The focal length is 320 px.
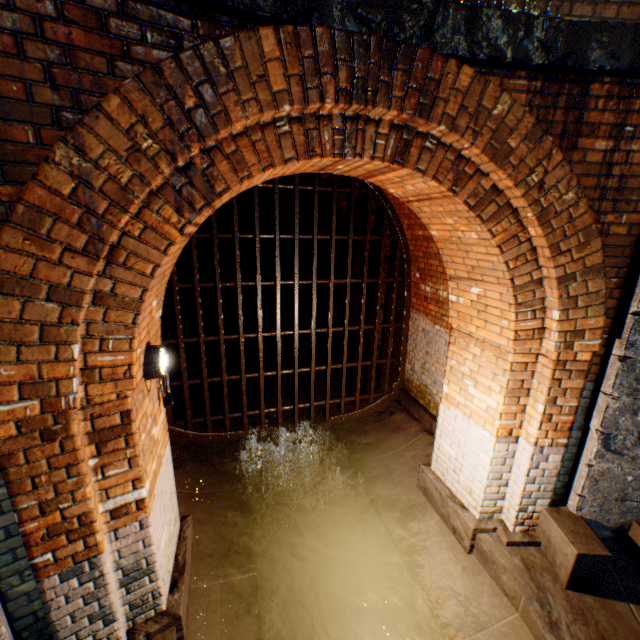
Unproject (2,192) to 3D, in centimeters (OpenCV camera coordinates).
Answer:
(-155, -62, 156)

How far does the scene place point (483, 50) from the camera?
7.13 feet

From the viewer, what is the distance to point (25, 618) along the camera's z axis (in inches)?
82.4

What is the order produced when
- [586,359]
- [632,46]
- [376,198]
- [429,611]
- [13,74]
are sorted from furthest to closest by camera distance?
1. [376,198]
2. [429,611]
3. [586,359]
4. [632,46]
5. [13,74]

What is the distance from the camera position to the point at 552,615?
2918 mm

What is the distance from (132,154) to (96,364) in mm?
1237

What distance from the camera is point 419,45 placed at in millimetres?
2080

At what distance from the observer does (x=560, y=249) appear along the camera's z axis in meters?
2.63

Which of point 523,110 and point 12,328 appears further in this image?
point 523,110

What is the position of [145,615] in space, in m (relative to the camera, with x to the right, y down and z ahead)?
(-1.44, 2.44, 2.65)

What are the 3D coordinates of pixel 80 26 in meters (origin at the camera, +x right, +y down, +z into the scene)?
(-1.16, -1.43, 1.55)

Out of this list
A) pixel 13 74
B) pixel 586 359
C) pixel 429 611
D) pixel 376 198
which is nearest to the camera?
pixel 13 74

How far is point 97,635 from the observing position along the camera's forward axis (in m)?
2.29

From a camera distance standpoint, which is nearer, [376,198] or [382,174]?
[382,174]

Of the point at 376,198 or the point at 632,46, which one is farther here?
the point at 376,198

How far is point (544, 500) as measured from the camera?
134 inches

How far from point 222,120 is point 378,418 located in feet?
17.9

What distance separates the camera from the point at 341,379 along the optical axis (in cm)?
597

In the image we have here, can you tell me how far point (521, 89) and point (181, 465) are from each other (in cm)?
576

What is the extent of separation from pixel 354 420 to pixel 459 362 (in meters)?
2.97

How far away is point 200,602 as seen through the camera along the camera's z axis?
124 inches

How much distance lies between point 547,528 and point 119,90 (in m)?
5.01

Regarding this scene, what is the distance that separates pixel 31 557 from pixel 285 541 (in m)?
2.74
